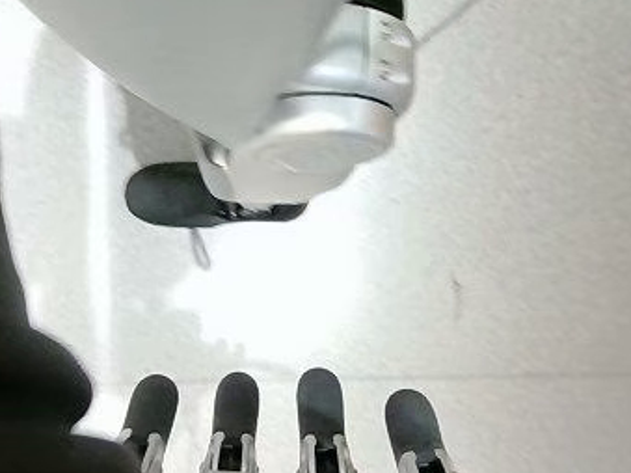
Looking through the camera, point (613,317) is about sixty-eight centimetres away.
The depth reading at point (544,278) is sixty-seven centimetres.
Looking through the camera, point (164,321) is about sixty centimetres away.
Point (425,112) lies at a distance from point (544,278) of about twenty-two centimetres.
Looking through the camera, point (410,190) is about sixty-four centimetres away.
